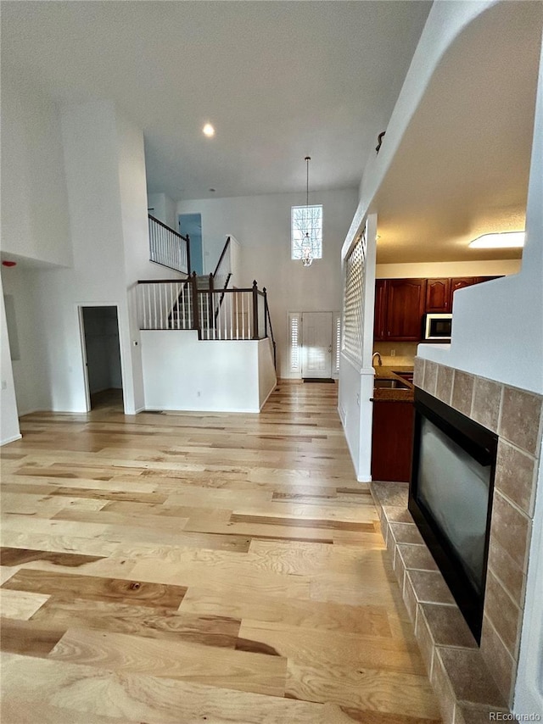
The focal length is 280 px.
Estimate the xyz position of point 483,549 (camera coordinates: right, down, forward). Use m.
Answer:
(0.90, 0.80, 1.21)

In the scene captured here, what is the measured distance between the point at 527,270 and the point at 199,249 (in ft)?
39.3

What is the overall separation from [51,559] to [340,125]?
275 inches

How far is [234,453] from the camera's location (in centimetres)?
350

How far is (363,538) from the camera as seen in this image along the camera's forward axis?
81.1 inches

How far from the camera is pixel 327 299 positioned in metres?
8.12

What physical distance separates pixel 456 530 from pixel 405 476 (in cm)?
130

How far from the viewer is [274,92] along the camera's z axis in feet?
14.3

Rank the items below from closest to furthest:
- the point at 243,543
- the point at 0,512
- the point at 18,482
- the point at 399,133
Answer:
the point at 399,133
the point at 243,543
the point at 0,512
the point at 18,482

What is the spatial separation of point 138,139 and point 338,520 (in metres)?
6.89

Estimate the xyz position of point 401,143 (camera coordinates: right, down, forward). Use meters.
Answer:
(0.71, -1.19, 1.54)

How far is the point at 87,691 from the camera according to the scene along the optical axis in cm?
121

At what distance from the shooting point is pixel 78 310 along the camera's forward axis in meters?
5.26

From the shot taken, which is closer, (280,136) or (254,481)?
(254,481)

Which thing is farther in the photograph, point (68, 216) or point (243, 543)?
point (68, 216)

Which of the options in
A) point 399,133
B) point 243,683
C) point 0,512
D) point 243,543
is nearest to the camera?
point 243,683

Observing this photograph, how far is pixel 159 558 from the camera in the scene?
1913mm

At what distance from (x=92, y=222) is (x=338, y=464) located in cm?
563

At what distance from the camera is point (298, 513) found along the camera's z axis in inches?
92.3

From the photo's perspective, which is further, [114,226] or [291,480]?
[114,226]

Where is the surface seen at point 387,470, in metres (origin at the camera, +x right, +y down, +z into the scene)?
(1.13, 1.05, 2.76)

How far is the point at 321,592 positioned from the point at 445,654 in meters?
0.68

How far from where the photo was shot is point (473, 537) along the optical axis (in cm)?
131
